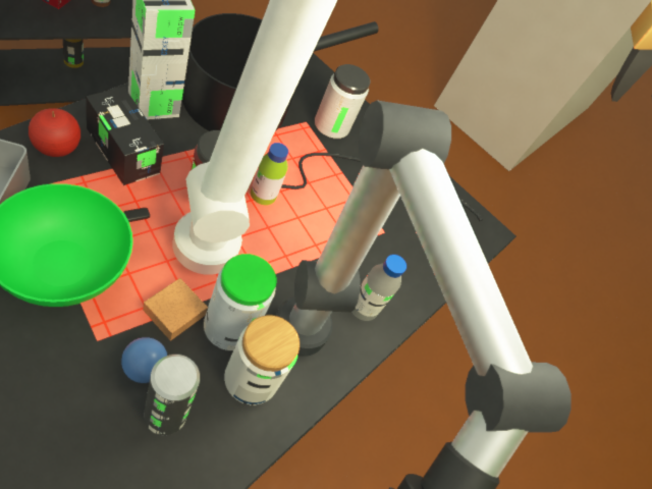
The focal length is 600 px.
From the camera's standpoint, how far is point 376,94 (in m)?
2.64

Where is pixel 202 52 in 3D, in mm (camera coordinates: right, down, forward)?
(-226, -350, 1087)

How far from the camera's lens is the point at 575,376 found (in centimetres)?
210.3

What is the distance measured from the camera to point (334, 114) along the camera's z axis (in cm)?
107.7

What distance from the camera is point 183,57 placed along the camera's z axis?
93.6cm

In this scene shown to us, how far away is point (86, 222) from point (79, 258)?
0.178ft

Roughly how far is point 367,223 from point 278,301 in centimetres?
29.5

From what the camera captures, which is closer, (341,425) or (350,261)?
(350,261)

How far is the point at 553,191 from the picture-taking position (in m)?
2.63

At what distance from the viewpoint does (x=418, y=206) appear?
0.56m

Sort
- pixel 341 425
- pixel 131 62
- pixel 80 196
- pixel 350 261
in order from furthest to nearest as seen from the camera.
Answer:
pixel 341 425
pixel 131 62
pixel 80 196
pixel 350 261

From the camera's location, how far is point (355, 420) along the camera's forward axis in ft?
5.79

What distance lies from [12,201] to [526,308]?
1.84 meters

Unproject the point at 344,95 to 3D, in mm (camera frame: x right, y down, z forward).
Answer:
(32, -258, 1042)

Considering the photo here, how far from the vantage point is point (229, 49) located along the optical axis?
3.673ft

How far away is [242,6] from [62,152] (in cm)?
203.8

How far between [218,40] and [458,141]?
171.8cm

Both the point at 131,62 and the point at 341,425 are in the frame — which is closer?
the point at 131,62

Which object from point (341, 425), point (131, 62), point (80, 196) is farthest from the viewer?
point (341, 425)

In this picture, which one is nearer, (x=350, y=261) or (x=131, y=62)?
(x=350, y=261)

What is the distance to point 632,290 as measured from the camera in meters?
2.43

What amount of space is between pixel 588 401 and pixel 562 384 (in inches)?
66.94

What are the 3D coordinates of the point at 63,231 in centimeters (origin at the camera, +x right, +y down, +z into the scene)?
(-37.5, -1.8, 84.4)
